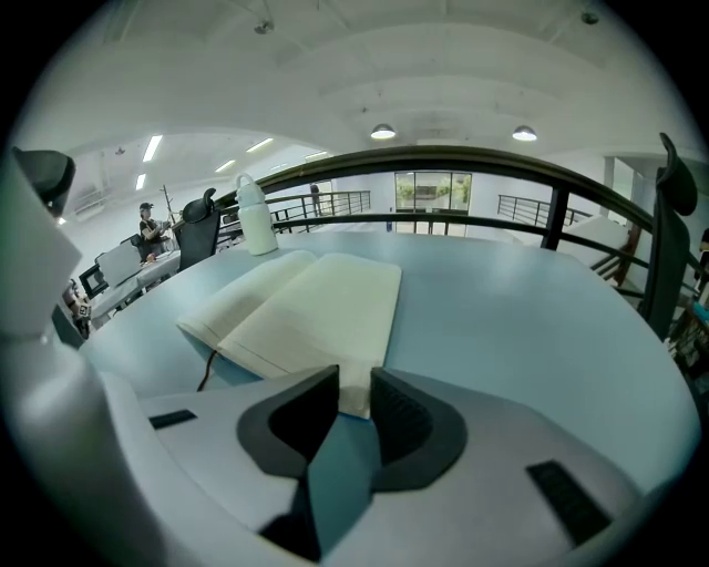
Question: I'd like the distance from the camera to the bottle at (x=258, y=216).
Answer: 37.3 cm

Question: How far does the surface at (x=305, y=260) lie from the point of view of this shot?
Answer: 28.3 cm

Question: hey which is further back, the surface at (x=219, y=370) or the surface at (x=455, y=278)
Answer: the surface at (x=455, y=278)

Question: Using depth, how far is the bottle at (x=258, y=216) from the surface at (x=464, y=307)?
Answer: 47.0 cm

